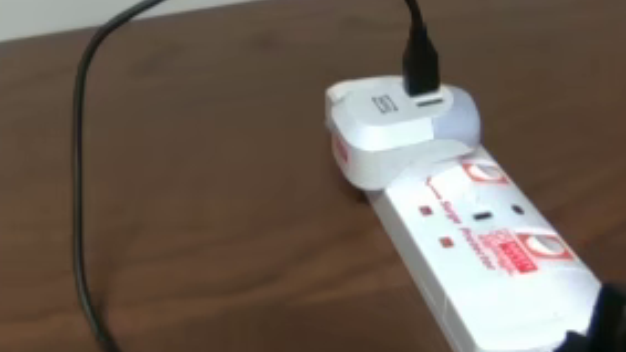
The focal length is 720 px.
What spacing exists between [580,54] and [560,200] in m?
0.164

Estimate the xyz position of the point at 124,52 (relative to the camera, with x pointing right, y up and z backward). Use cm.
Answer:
(-14.8, 9.7, -54.7)

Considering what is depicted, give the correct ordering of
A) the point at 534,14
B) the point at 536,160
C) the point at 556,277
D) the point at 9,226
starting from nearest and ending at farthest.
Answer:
1. the point at 556,277
2. the point at 9,226
3. the point at 536,160
4. the point at 534,14

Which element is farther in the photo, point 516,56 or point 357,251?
point 516,56

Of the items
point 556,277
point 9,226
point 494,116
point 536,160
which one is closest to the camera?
point 556,277

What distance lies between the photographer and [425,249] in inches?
12.91

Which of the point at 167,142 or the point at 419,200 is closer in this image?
the point at 419,200

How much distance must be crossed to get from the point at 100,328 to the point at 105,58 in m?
0.278

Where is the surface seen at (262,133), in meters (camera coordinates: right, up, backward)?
(-0.032, 0.027, -0.447)

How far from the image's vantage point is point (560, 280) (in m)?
0.310

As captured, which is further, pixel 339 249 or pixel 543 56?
pixel 543 56

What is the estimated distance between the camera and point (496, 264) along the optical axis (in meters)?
0.317

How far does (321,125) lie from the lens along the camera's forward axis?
45.1 centimetres

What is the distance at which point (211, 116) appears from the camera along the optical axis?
1.521 ft

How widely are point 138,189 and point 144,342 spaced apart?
0.111 m

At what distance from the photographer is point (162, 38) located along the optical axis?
1.856 ft

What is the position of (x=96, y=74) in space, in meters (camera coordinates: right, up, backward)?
(-0.163, 0.076, -0.521)

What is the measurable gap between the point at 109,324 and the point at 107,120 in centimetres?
18.1

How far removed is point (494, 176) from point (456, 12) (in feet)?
0.824

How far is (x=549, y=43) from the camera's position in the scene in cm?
52.6

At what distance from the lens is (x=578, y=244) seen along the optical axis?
0.364 meters

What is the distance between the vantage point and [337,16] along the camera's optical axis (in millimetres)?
575

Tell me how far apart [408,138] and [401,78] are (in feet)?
0.125
